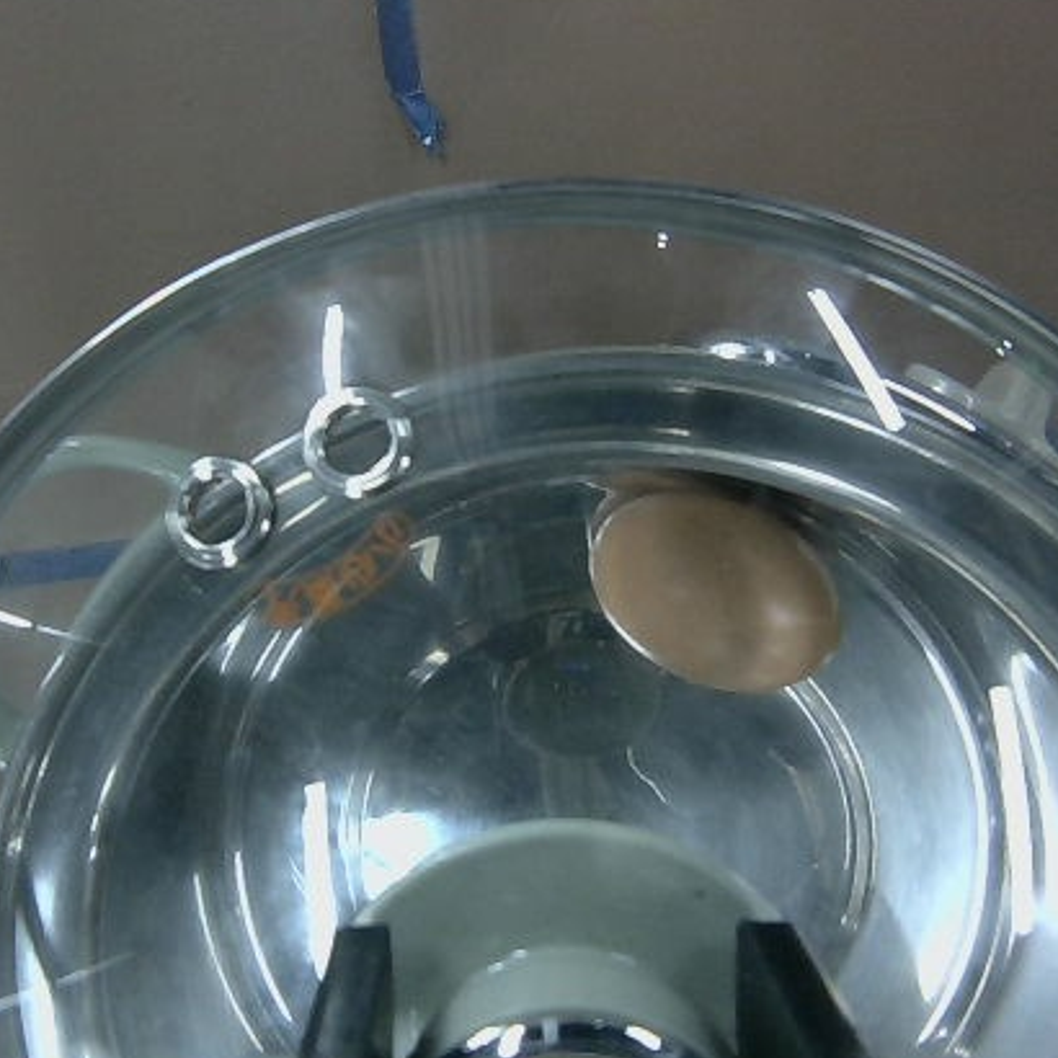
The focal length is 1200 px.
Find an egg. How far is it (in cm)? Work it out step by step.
Position in the image: (710, 581)
Endpoints: (590, 531), (836, 643)
Span in the image = √((836 − 590)² + (643 − 531)²) = 270 px
Real span ≈ 5.9 cm
Depth = focal length × real span / span in the image = 1200 × 5.9 / 270 = 26.2 cm
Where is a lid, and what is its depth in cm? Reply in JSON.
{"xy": [107, 790], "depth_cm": 22.6}
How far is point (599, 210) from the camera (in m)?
0.190
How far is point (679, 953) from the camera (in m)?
0.148
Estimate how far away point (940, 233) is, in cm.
32.1
